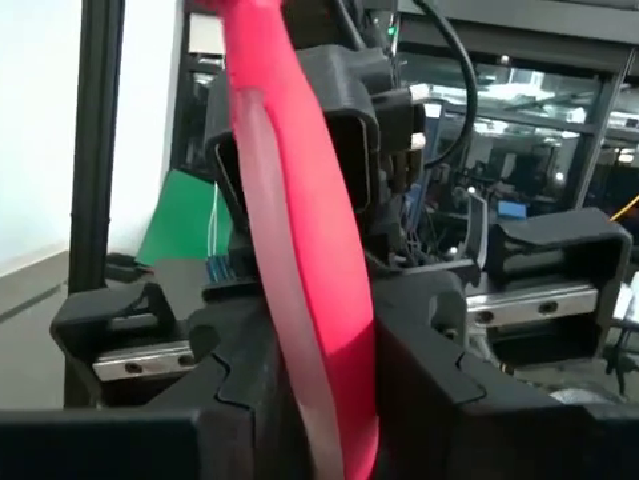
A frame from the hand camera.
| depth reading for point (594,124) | 11 ft |
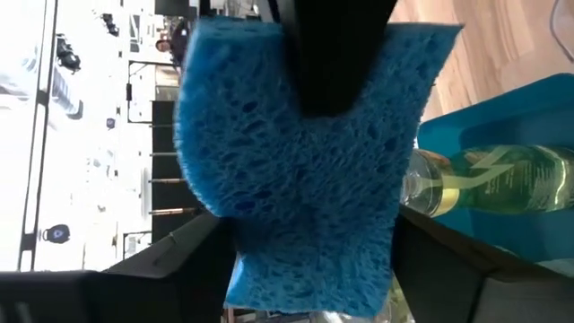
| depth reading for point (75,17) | 12 ft |
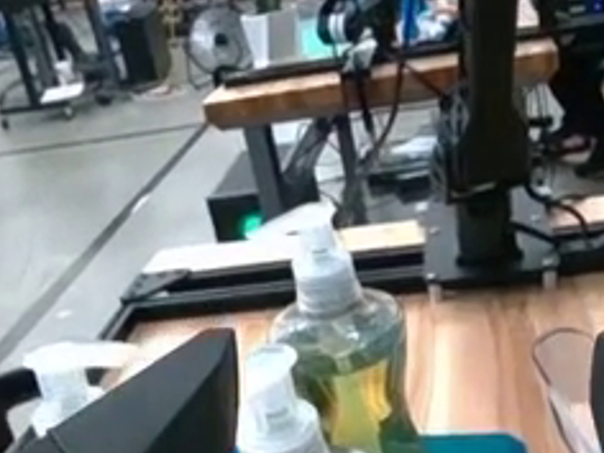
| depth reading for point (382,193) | 10 ft |
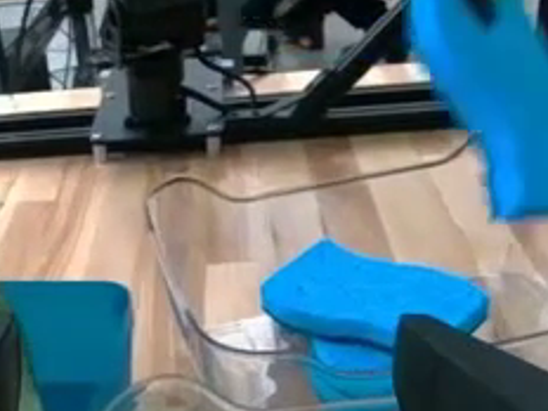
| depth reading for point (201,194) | 2 ft |
